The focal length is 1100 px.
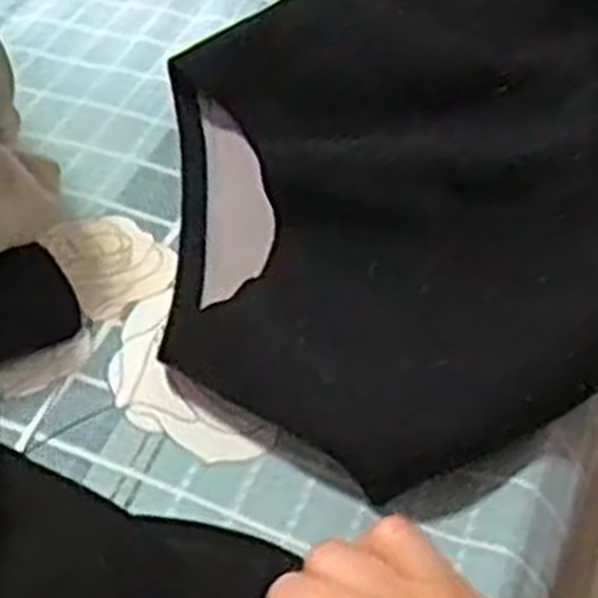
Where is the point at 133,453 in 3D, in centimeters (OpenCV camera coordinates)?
(-7.1, 6.6, 47.5)

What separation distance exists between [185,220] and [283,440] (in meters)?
0.143

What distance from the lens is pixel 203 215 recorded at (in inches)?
22.61

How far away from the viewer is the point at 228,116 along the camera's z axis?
0.618 metres

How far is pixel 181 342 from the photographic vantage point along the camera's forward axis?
0.512m

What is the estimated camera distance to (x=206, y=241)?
0.564m

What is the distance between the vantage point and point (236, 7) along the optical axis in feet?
2.297

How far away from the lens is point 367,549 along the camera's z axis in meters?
0.372

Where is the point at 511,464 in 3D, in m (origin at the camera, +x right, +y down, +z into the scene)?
(0.096, 0.074, 0.498)

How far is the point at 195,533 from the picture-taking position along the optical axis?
0.449 m

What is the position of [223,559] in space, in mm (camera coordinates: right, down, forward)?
(-30, 103, 438)

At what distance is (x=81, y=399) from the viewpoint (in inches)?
19.39

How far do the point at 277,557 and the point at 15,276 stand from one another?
0.589 feet

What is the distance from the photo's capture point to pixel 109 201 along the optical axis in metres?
0.582
